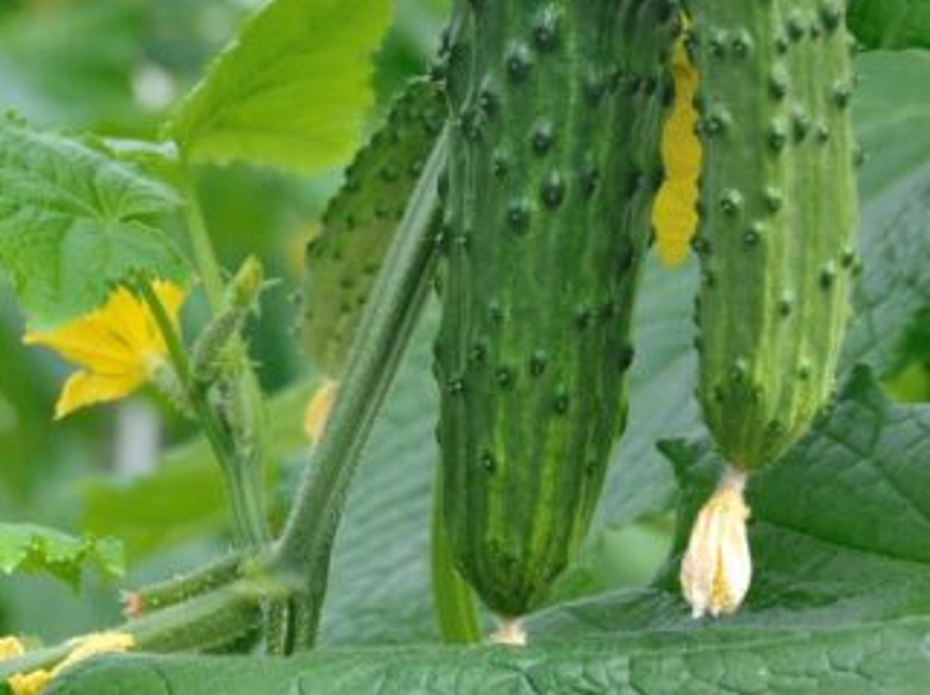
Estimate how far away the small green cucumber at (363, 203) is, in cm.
68.3
